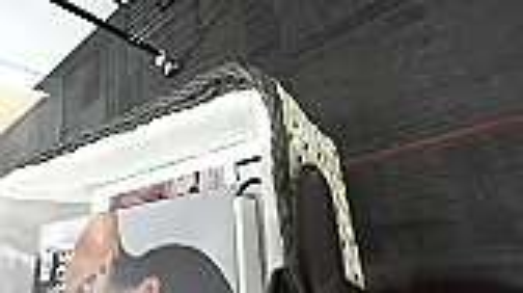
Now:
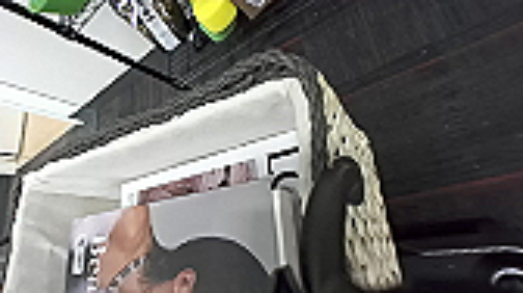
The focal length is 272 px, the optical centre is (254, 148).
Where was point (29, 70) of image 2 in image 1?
out of view
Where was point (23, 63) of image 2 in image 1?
out of view
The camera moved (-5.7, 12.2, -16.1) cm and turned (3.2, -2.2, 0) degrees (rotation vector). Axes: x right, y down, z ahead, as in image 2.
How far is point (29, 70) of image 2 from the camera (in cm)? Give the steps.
Same point in image 1: out of view, so can't triangulate
Depth by eye ~ 165.8 cm
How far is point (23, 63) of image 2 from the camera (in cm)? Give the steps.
Same point in image 1: out of view, so can't triangulate
Depth by eye ~ 161.0 cm
